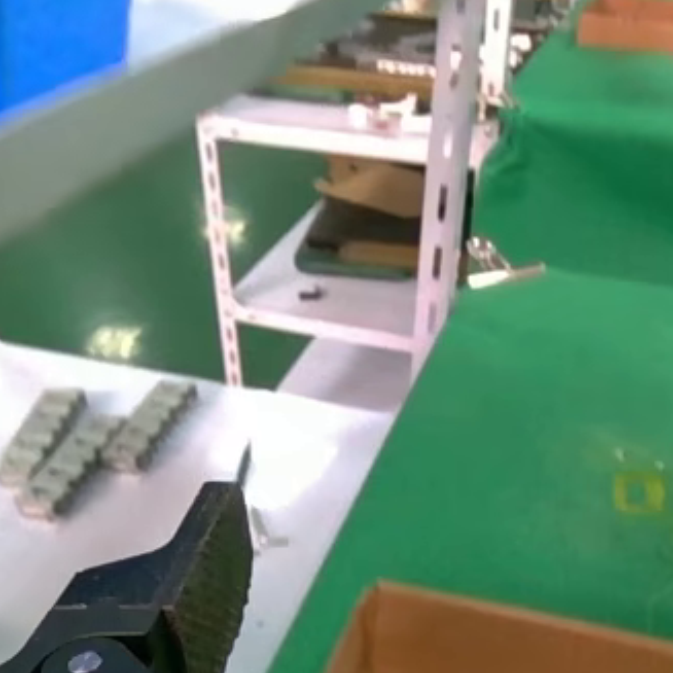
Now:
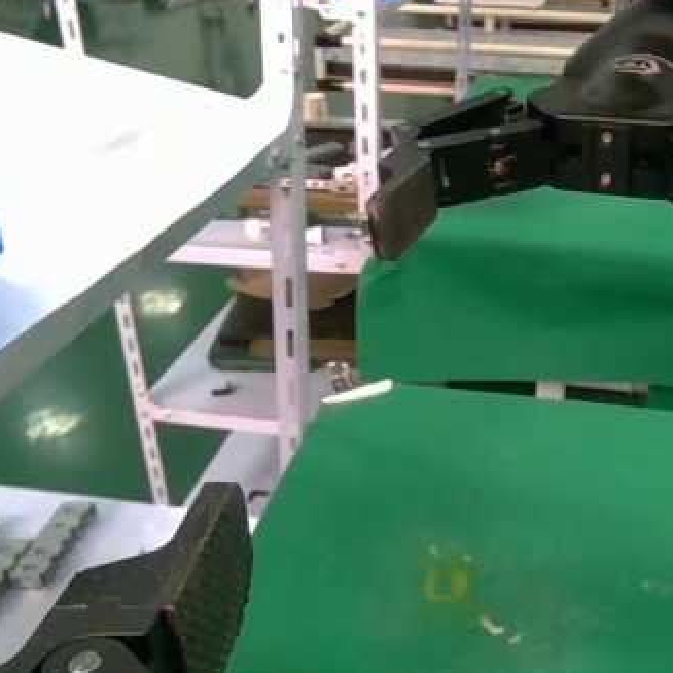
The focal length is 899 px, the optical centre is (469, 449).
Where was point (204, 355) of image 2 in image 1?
[291, 256]
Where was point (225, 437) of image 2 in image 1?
[308, 342]
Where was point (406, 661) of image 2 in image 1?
[600, 581]
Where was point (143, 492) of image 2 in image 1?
hidden
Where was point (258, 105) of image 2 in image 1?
out of view
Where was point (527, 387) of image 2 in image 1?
hidden
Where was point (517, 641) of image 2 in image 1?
out of view
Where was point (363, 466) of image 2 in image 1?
[523, 353]
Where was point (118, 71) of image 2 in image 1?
out of view
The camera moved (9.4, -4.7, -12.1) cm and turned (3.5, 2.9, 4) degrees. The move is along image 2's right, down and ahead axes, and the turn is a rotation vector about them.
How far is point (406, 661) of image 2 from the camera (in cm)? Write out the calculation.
Match in image 1: (600, 581)
Lens distortion: small
Corrected for the turn = (600, 581) rotated by (-3.5, -2.9, -4) degrees = (566, 629)
Disparity in x = 566 − 406 = 160 px
Pixels from centre = 566 − 469 = 97 px
Depth = (focal length × move right − pixels from centre × move ahead) / disparity = (899 × 9.4 − 97 × (-12.1)) / 160 = (8450.6 − (-1173.7)) / 160 = 9624.3 / 160 = 60.2 cm
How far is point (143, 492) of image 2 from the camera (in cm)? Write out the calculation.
Match in image 1: hidden, so can't triangulate
Estimated depth ≈ 210.0 cm
